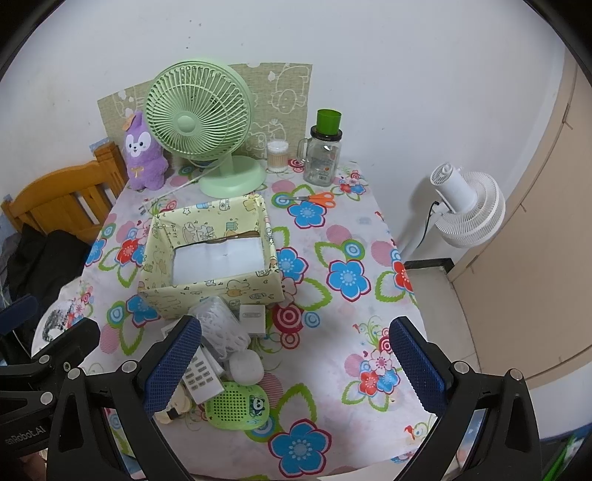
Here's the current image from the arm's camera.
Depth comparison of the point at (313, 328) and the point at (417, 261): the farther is the point at (417, 261).
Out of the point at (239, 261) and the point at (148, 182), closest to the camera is the point at (239, 261).
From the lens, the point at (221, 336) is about 28.4 centimetres away.
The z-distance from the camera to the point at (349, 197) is 53.5 centimetres.
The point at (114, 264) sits 38.3 centimetres from the camera.
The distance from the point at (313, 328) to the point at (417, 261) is 117.7 centimetres.
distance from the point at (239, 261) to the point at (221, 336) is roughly 15.3 centimetres
